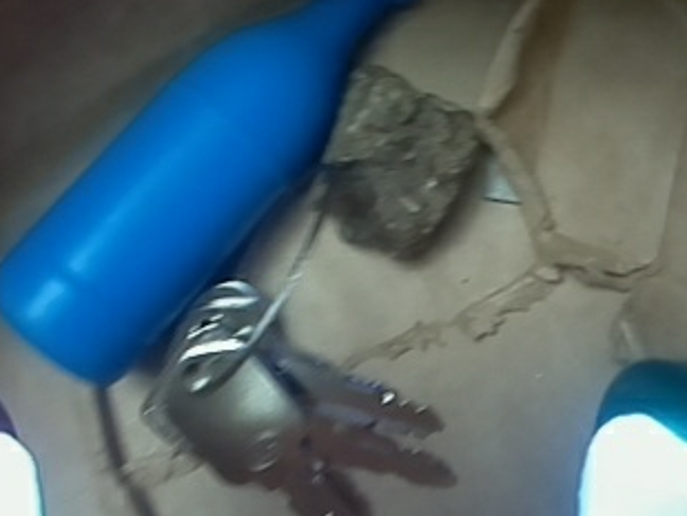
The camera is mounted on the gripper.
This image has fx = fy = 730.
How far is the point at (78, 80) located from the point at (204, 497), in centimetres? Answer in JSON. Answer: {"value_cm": 9.4}
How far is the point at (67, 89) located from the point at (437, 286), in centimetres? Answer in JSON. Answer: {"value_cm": 9.3}
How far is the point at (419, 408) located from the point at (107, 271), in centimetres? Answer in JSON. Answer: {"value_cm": 6.8}
